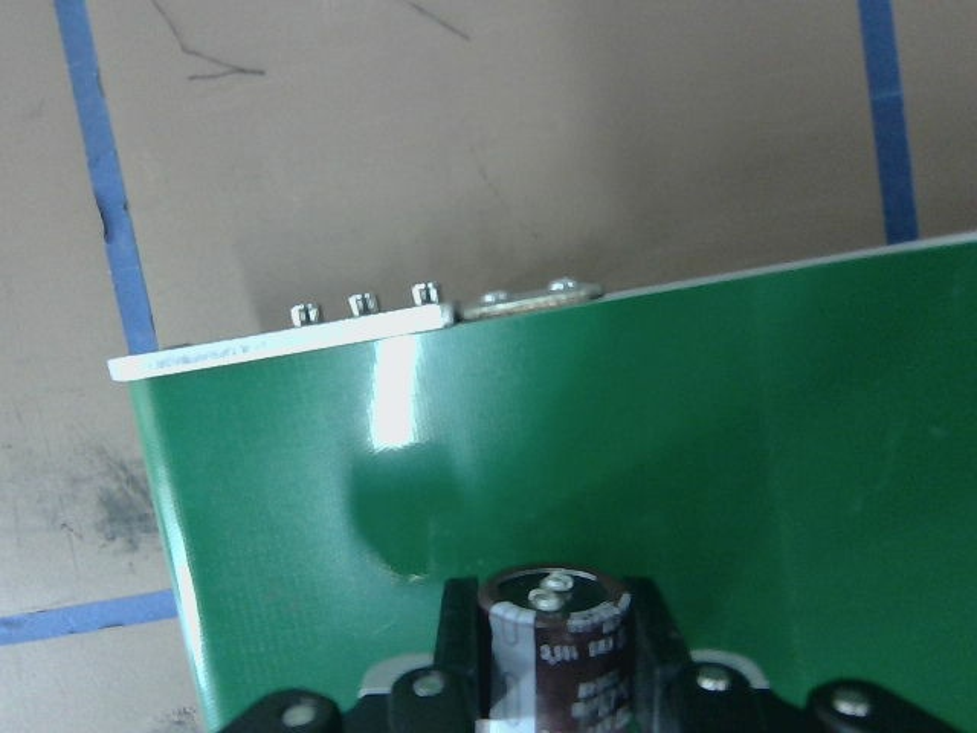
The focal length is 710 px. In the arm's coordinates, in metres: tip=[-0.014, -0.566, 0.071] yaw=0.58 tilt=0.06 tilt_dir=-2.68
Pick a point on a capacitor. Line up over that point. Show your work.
Capacitor: pixel (553, 639)
Going straight down, the gripper lands at: (547, 622)
Offset right in the picture ≈ 0.001 m
Offset up in the picture ≈ 0.010 m (measured parallel to the ground, though from here the point appears below the landing spot)
Picture right, in the arm's axes = (cos(yaw), sin(yaw)) = (cos(0.58), sin(0.58)) = (0.836, 0.548)
Picture up, in the arm's axes = (-sin(yaw), cos(yaw)) = (-0.548, 0.836)
Move = offset right × picture right + offset up × picture up = 0.001 × (0.836, 0.548) + 0.010 × (-0.548, 0.836) = (-0.005, 0.009) m
New position = tip + move = (-0.014, -0.566) + (-0.005, 0.009) = (-0.019, -0.557) m
Distance to move = √((-0.005)² + 0.009²) = 0.010 m
Lined up already (within 0.02 m)? 0.010 < 0.02, so yes
